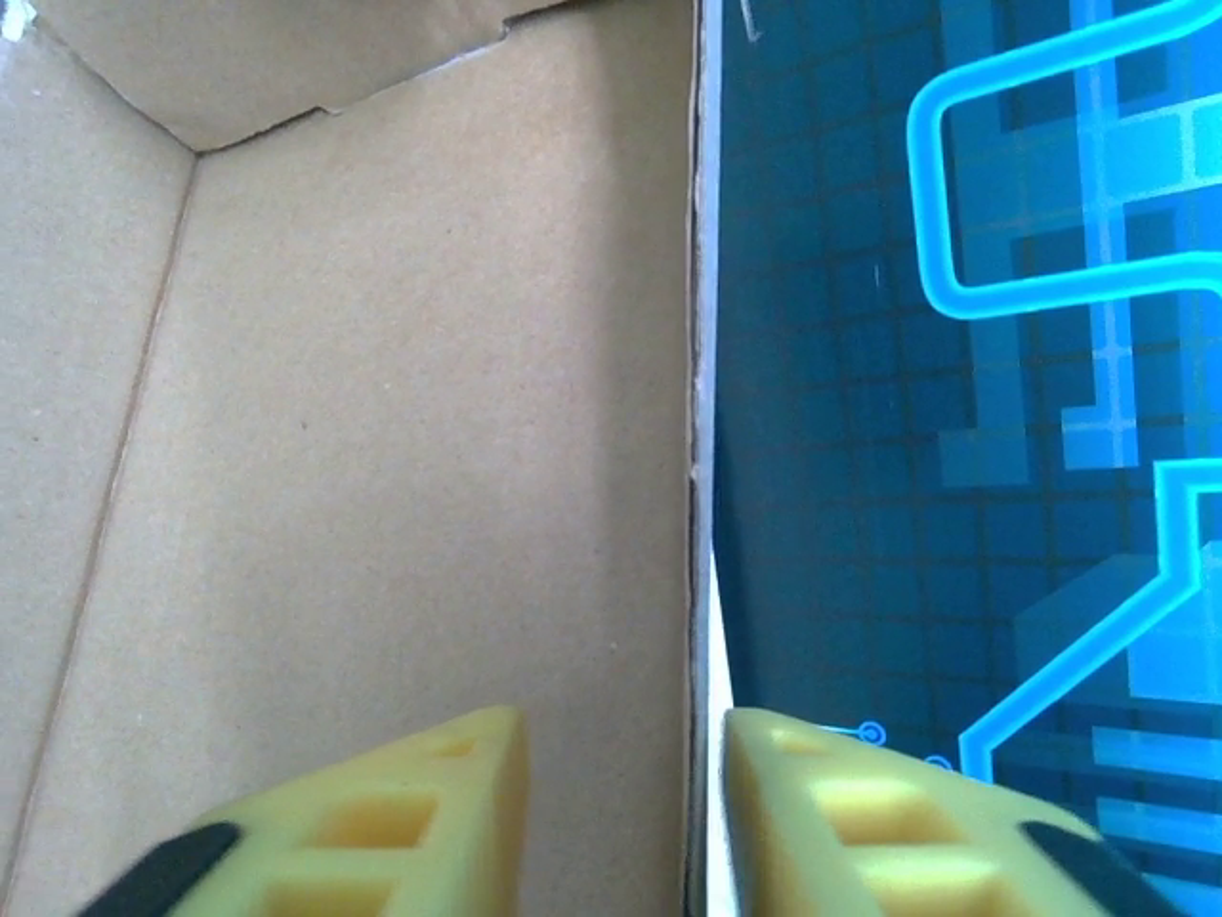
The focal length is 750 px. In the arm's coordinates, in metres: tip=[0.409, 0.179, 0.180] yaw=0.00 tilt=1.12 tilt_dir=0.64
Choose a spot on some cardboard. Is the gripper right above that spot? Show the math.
Cardboard: at (392, 514)
Spot straight below the gripper: (101, 663)
Offset right in the picture ≈ 0.019 m
Offset up in the picture ≈ 0.031 m
Picture right, in the arm's axes = (cos(yaw), sin(yaw)) = (cos(0.00), sin(0.00)) = (1.000, 0.000)
Picture up, in the arm's axes = (-sin(yaw), cos(yaw)) = (0.000, 1.000)
Move = offset right × picture right + offset up × picture up = 0.019 × (1.000, 0.000) + 0.031 × (0.000, 1.000) = (0.019, 0.031) m
New position = tip + move = (0.409, 0.179) + (0.019, 0.031) = (0.428, 0.210) m
Length of the move = √(0.019² + 0.031²) = 0.036 m
Lined up (within 0.02 m)? 0.036 ≥ 0.02, so no
